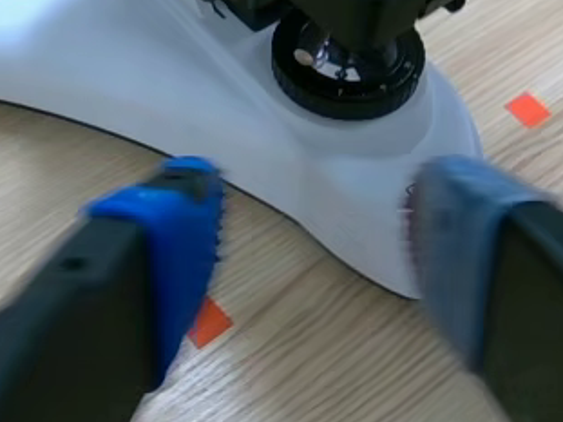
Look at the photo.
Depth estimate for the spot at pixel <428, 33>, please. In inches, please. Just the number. 16.8
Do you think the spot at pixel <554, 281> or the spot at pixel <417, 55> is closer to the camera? spot at pixel <554, 281>
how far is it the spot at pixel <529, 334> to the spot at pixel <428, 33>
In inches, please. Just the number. 13.4
